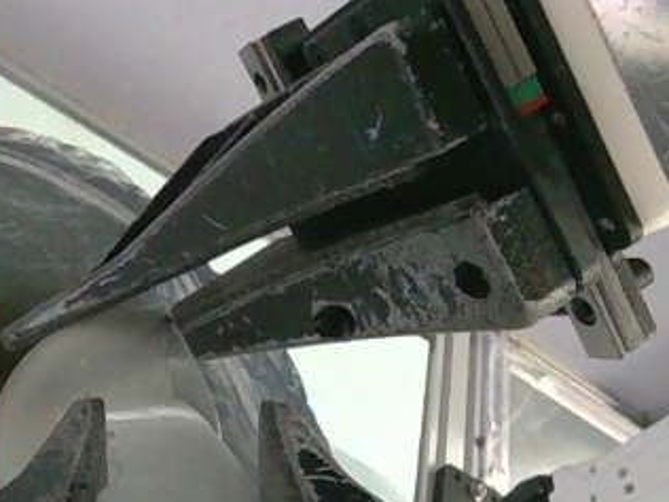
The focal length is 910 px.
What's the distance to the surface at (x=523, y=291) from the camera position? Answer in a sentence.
The surface at (x=523, y=291) is at a depth of 156 millimeters.
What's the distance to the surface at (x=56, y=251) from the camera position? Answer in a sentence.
The surface at (x=56, y=251) is at a depth of 327 millimeters.
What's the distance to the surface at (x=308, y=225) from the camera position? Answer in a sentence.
The surface at (x=308, y=225) is at a depth of 185 millimeters.
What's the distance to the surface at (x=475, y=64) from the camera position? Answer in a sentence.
The surface at (x=475, y=64) is at a depth of 153 millimeters.
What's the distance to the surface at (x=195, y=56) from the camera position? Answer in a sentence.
The surface at (x=195, y=56) is at a depth of 788 millimeters.
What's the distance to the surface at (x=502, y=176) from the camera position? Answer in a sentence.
The surface at (x=502, y=176) is at a depth of 159 millimeters.
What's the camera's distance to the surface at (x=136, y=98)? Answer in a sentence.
The distance between the camera and the surface at (x=136, y=98) comes out to 824 millimeters.
